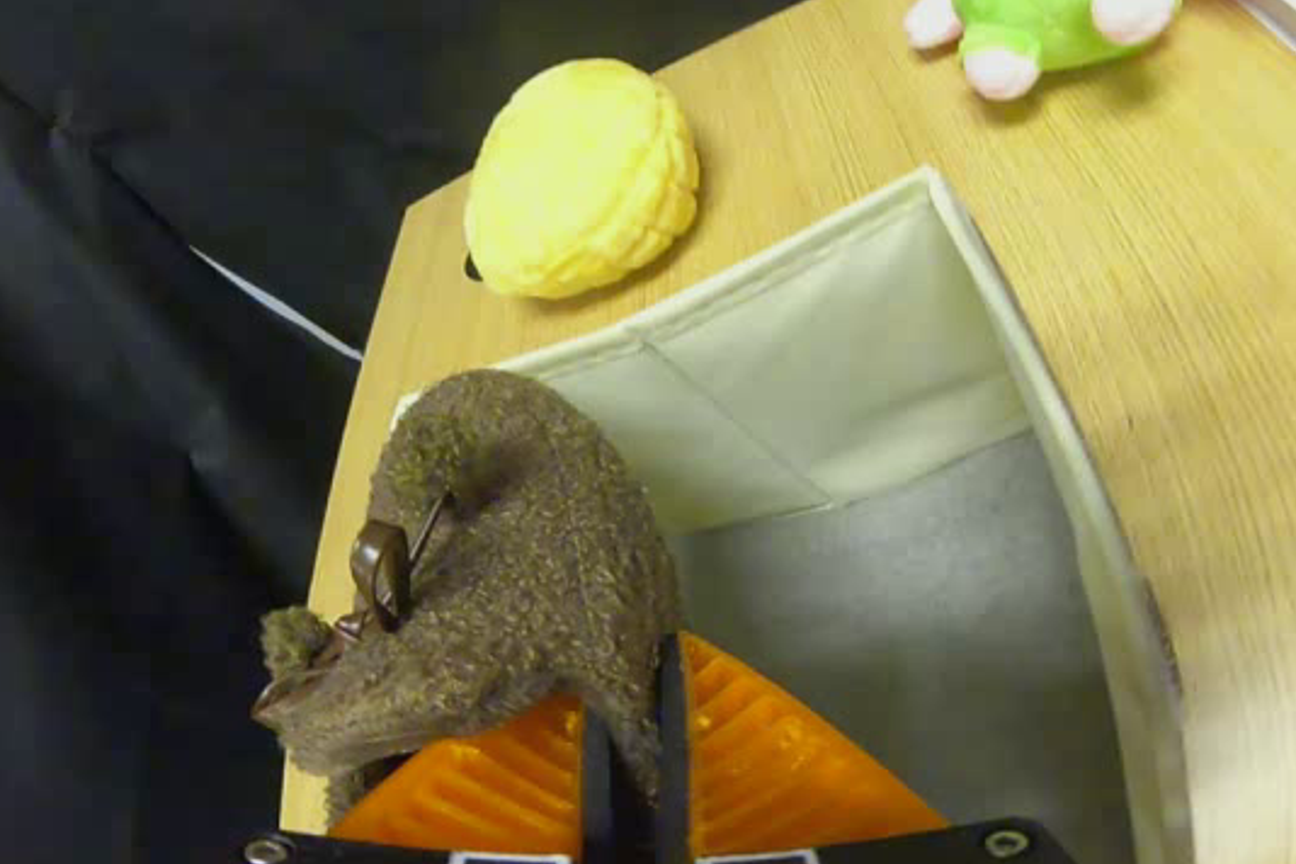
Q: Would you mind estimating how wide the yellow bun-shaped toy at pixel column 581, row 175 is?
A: approx. 14.5 centimeters
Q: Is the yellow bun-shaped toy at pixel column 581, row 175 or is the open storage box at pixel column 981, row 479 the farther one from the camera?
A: the yellow bun-shaped toy
